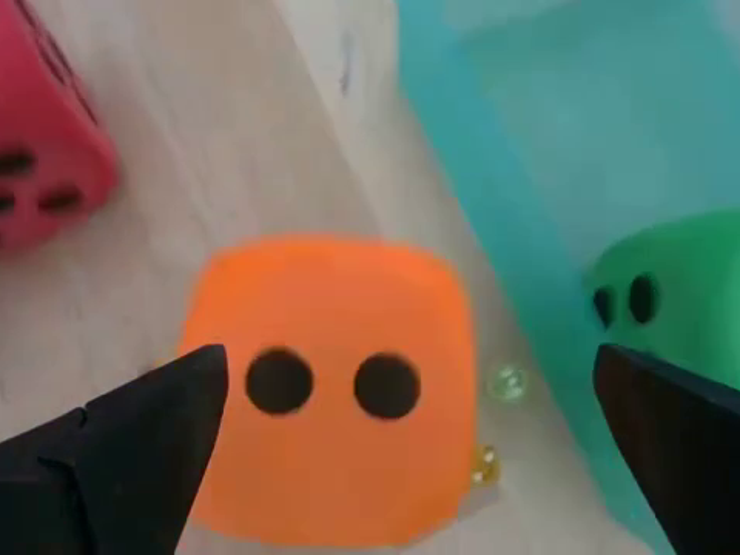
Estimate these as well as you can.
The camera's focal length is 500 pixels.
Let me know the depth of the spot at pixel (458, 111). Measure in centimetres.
22.2 centimetres
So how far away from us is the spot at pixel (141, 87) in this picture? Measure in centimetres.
21.4 centimetres
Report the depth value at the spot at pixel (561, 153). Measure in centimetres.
22.2 centimetres
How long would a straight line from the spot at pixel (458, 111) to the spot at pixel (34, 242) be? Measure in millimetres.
184 millimetres
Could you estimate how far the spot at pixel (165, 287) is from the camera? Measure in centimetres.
19.5 centimetres
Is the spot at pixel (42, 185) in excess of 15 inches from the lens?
nope
